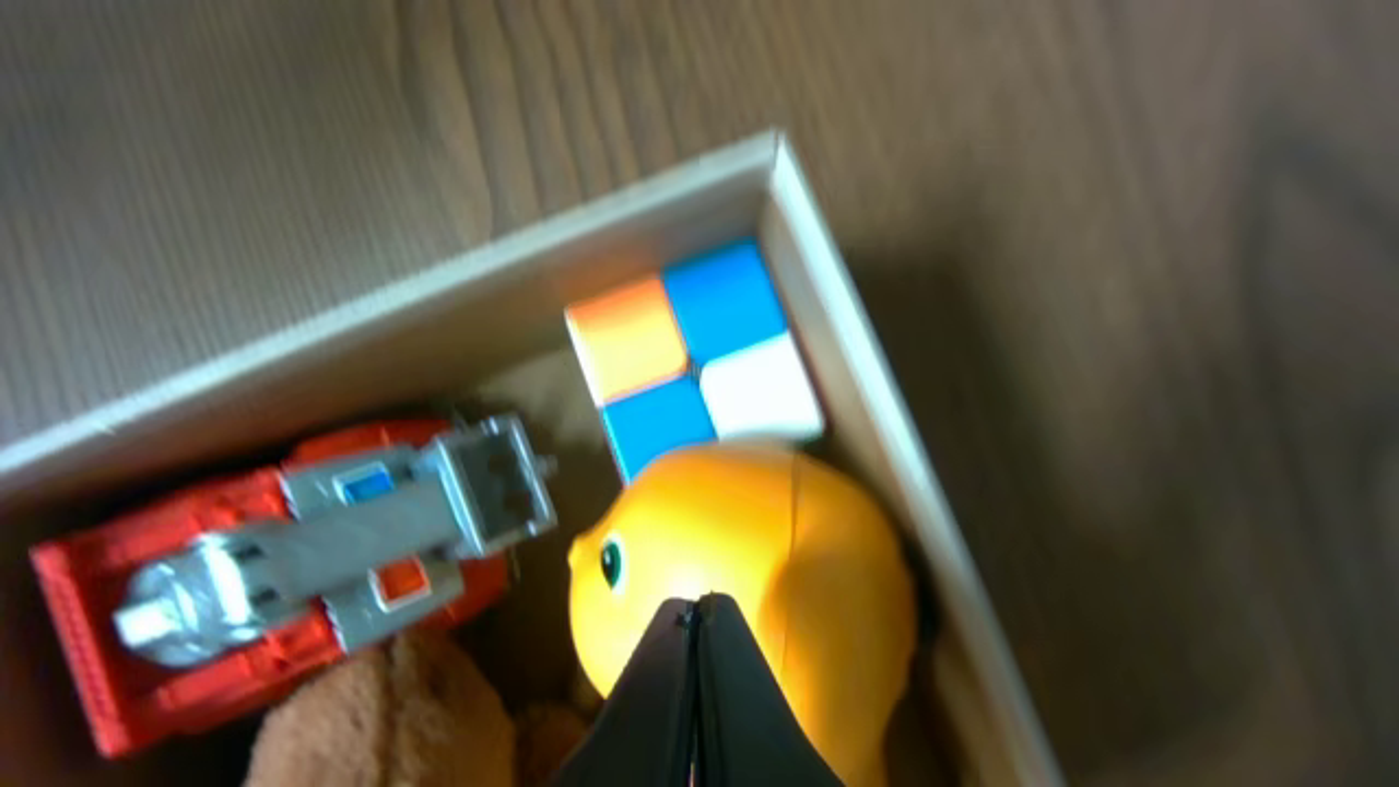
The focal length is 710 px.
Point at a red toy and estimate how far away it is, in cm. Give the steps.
Pixel: (178, 667)
Edges: (264, 467), (338, 657)
Size in the image = √((338 - 264)² + (657 - 467)²) = 204 px
Physical size ≈ 4.2 cm
Distance from the camera = focal length × physical size / size in the image = 710 × 4.2 / 204 = 14.6 cm
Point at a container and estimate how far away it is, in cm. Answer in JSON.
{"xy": [444, 329], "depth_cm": 15.1}
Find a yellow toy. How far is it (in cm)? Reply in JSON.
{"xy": [739, 523], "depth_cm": 13.1}
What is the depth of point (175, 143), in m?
0.231
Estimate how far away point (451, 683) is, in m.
0.161
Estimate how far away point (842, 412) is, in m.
0.153
